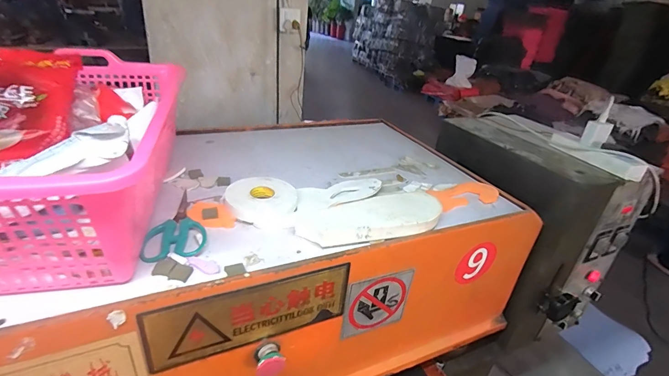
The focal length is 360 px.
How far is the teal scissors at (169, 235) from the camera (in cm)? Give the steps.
Opposite edges: (141, 245), (207, 235)
Physical span across the view ≈ 10.0 cm
Span in the image = √((207 − 141)² + (245 − 235)²) = 67 px
Distance from the camera = focal length × physical span / span in the image = 360 × 10.0 / 67 = 53.7 cm
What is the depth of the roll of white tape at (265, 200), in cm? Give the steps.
Opposite edges: (223, 199), (298, 199)
Physical span across the view ≈ 12.9 cm
Span in the image = 298 − 223 = 75 px
Distance from the camera = focal length × physical span / span in the image = 360 × 12.9 / 75 = 61.9 cm
